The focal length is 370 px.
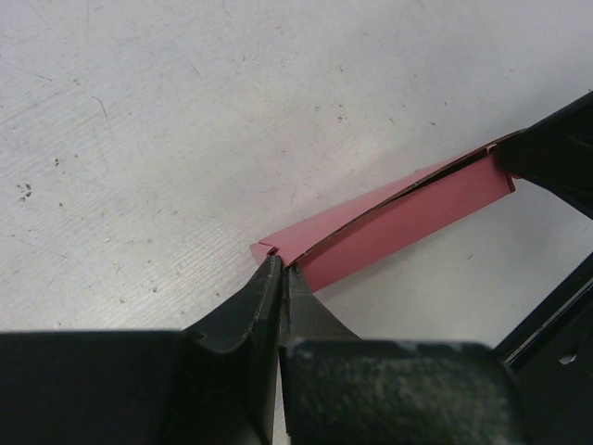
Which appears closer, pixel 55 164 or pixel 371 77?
pixel 55 164

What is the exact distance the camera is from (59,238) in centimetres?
22.3

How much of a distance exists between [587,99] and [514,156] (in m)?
0.038

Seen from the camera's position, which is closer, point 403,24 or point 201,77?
point 201,77

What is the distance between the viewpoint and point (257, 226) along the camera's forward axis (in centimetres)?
24.0

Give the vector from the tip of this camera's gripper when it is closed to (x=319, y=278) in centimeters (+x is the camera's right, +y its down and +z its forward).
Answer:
(1.6, 0.5, 0.8)

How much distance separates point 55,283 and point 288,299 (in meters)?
0.186

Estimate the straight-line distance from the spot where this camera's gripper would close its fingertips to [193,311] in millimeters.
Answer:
101

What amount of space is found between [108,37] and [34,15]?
51mm

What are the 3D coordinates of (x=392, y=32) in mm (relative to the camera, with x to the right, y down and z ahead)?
(76, -151, 282)

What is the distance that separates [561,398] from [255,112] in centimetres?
28.5

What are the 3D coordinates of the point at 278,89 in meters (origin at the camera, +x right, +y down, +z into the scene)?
(-0.012, -0.098, 0.261)

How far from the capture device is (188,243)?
23.2 cm

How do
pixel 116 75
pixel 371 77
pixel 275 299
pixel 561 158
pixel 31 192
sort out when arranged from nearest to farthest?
pixel 275 299, pixel 561 158, pixel 31 192, pixel 116 75, pixel 371 77

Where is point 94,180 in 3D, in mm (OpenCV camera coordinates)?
(-129, -30, 233)

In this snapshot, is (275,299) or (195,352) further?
(275,299)

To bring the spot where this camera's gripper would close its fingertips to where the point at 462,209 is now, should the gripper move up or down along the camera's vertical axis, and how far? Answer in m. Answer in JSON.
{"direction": "up", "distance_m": 0.025}

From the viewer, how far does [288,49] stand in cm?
26.8

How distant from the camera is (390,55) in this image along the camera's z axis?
0.278 metres

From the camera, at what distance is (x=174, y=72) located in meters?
0.254

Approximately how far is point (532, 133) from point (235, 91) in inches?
7.30

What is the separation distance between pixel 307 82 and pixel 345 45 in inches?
1.76

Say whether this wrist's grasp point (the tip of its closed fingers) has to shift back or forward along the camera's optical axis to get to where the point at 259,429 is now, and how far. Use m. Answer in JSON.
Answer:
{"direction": "back", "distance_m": 0.073}

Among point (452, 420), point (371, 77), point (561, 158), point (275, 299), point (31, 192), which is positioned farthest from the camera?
point (371, 77)

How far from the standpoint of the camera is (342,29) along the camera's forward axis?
0.909 feet

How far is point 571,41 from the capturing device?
0.301 metres

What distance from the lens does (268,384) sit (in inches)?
1.91
